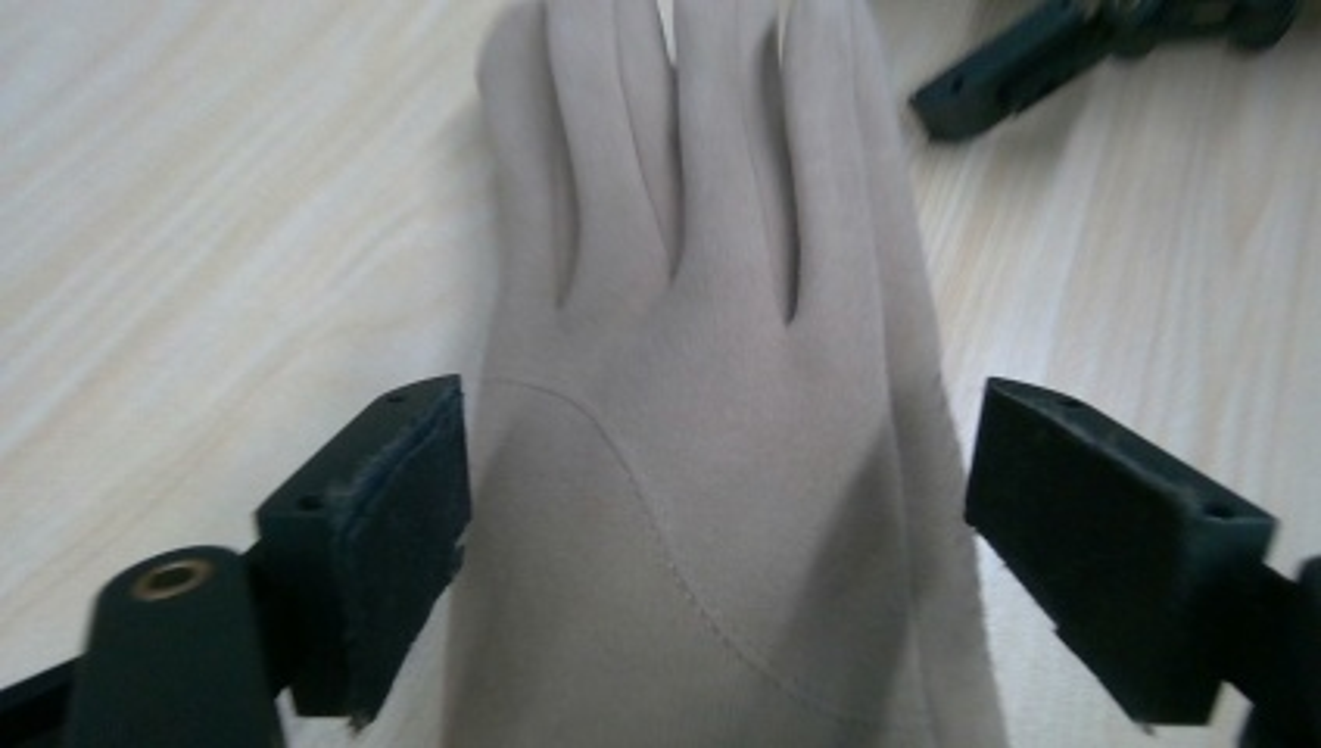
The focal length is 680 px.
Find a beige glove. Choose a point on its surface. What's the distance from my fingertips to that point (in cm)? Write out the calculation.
Where the fingertips would meet: at (718, 419), depth ≈ 11.4 cm
Beige glove: at (718, 584), depth ≈ 11.8 cm
Ahead = object depth - fingertip depth = 11.8 - 11.4 = 0.4 cm
Right of the fingertips ≈ 0.0 cm
Down from the fingertips ≈ 2.9 cm
Straight-line distance = √(ahead² + right² + down²) = √(0.4² + 0.0² + 2.9²) = 2.9 cm
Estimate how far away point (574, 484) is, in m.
0.127
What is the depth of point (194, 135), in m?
0.168
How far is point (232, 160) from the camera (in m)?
0.166
